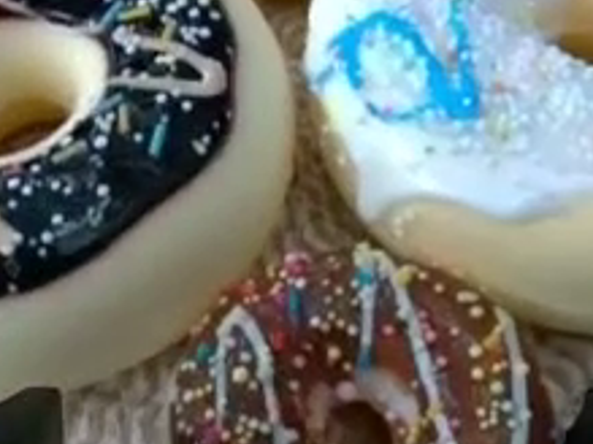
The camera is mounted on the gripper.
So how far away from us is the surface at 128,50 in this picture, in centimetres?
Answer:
Its depth is about 12.2 centimetres.
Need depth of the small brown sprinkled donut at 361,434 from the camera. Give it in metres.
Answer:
Approximately 0.099 metres.
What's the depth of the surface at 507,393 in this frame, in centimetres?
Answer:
Somewhere near 9.6 centimetres.
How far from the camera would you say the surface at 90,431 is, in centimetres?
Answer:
The depth is 11.9 centimetres.
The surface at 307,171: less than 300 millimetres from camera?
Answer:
Yes.
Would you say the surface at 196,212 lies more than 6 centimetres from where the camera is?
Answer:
Yes.
